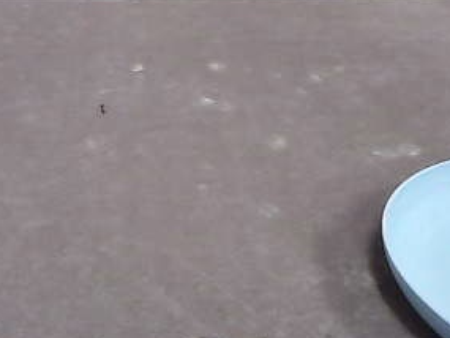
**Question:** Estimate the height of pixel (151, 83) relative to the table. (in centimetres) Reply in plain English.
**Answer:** Pixel (151, 83) is 0.0 centimetres above the table.

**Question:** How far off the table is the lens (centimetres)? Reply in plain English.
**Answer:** The camera is 21.2 centimetres above the table.

